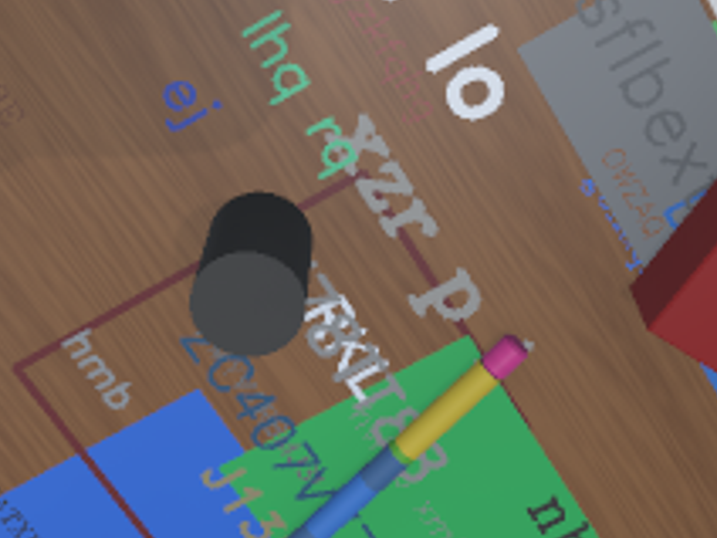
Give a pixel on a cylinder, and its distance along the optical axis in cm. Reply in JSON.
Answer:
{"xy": [251, 275], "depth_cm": 33.4}

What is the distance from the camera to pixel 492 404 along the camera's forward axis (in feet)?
1.300

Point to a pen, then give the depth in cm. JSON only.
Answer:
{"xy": [400, 455], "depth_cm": 39.3}

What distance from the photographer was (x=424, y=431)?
390 millimetres

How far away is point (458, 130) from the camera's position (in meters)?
0.360

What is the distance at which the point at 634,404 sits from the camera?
0.396m

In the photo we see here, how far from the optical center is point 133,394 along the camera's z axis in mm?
396

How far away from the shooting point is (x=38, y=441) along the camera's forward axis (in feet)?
1.322

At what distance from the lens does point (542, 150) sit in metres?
0.363
